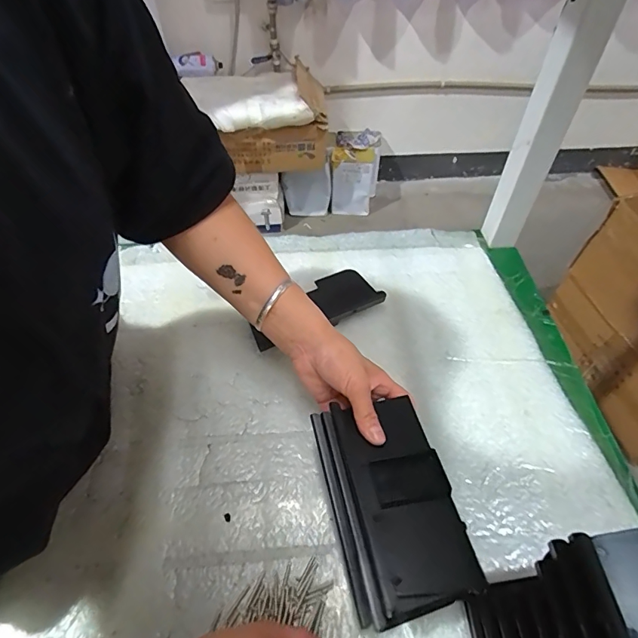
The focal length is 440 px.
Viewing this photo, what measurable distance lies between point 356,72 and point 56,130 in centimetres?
170.1

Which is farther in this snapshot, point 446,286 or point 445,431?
point 446,286

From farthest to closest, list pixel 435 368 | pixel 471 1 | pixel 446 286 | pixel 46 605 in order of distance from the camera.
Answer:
pixel 471 1
pixel 446 286
pixel 435 368
pixel 46 605

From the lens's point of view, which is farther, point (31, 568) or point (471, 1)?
point (471, 1)

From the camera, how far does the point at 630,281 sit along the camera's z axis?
113.8 cm

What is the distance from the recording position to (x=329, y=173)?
1.76 m

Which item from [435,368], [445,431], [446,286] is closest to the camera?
[445,431]

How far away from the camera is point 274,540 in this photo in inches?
15.71

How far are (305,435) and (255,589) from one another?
0.472ft

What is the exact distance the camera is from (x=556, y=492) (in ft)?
1.41

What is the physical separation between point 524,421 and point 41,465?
456 millimetres

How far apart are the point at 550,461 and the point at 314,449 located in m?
0.24

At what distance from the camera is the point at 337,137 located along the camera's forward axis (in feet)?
5.84

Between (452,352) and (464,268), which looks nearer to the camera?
(452,352)

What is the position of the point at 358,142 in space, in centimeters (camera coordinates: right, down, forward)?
(15.8, -70.6, 177.1)

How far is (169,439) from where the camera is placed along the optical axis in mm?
461

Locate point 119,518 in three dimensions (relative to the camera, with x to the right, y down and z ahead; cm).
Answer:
(-18.7, 18.7, 41.6)

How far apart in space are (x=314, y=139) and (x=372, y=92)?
15.72 inches

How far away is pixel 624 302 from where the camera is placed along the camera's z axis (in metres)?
1.17

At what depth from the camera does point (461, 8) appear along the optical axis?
4.890 ft

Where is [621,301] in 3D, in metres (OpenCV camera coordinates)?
(0.803, -0.047, 1.180)

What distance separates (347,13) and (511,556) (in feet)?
5.28

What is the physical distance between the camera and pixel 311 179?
189.2cm
